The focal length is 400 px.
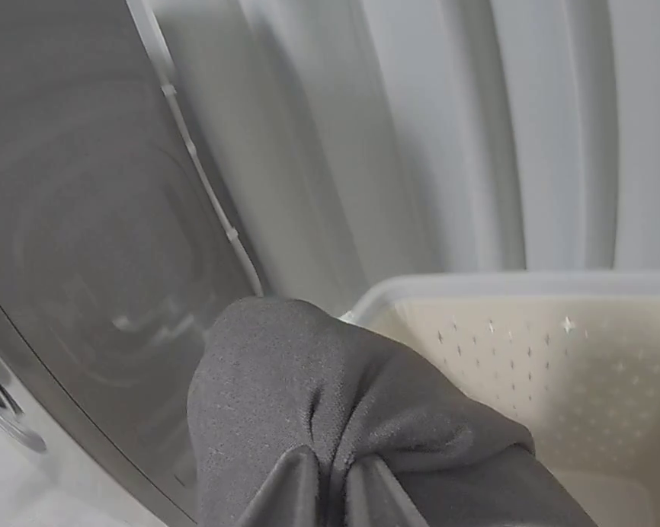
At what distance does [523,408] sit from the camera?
18.02 inches

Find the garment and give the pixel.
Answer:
(293,396)

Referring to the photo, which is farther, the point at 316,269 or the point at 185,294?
the point at 316,269

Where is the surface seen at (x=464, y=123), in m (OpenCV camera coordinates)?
(0.212, -0.218, 0.582)

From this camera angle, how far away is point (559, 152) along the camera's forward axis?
0.576 metres

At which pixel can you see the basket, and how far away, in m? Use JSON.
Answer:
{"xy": [657, 374], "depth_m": 0.343}

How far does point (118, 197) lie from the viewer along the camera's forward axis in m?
0.450

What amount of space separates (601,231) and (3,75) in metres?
0.895

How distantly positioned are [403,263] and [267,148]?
0.357 meters

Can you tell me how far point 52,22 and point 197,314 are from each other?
43.1 cm

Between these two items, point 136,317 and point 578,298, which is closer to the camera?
point 578,298

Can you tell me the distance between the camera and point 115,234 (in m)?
0.443

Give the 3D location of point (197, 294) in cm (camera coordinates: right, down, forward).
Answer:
(-19.5, 4.6, 56.6)

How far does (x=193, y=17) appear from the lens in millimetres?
613

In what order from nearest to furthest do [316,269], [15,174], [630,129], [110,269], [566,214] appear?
[15,174]
[110,269]
[630,129]
[566,214]
[316,269]

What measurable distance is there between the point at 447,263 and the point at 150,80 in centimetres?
63.3

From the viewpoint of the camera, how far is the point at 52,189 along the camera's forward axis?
36.6cm

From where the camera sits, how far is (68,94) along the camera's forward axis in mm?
384

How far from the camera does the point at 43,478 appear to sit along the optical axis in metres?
0.780
